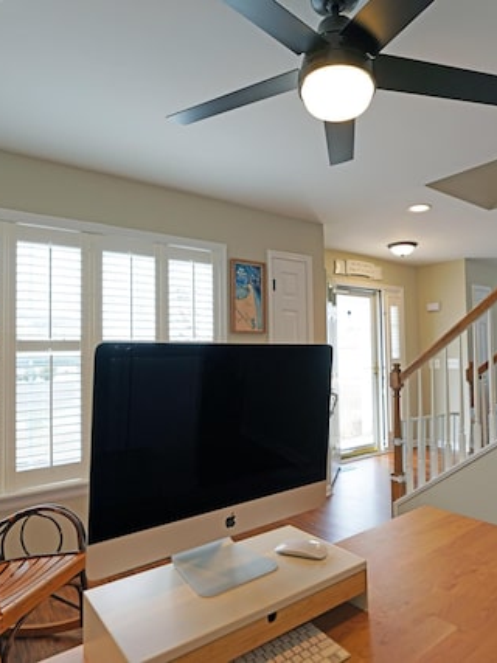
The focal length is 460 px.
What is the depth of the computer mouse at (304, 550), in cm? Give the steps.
Opposite edges: (276, 546), (328, 554)
True size: about 12.1 cm
Apparent size = sqrt((328 - 276)^2 + (554 - 546)^2) = 53 px
Depth = focal length * true size / apparent size = 460 * 12.1 / 53 = 105.0 cm
